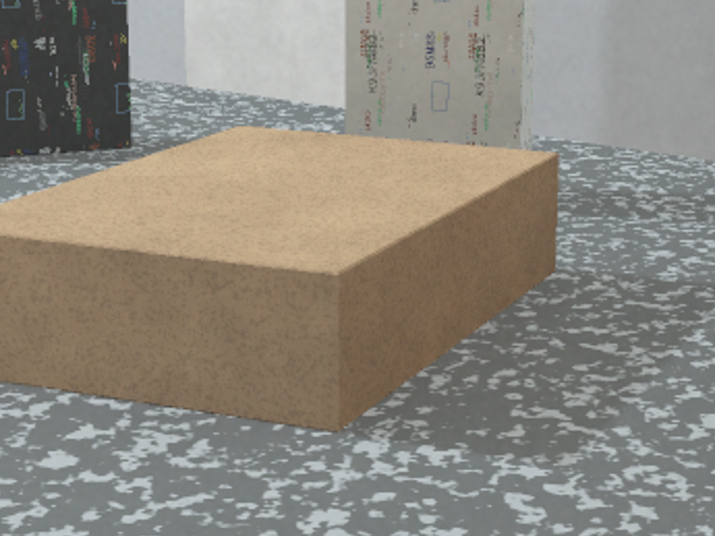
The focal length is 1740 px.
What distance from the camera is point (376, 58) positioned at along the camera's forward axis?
92.5 cm

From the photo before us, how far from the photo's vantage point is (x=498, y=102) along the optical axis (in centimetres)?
91.8

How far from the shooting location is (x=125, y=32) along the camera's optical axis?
1.082 metres

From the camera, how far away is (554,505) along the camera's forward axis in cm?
53.1

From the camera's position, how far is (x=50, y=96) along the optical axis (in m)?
1.072

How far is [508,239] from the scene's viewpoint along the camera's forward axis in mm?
736

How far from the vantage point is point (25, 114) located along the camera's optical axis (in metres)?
1.068

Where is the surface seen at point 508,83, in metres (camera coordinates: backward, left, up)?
(-0.914, -0.080, 0.097)

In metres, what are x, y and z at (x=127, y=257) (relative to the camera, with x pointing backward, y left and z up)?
(-0.613, 0.080, 0.004)

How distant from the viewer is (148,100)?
1283mm

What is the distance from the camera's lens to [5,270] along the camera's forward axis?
2.088 ft
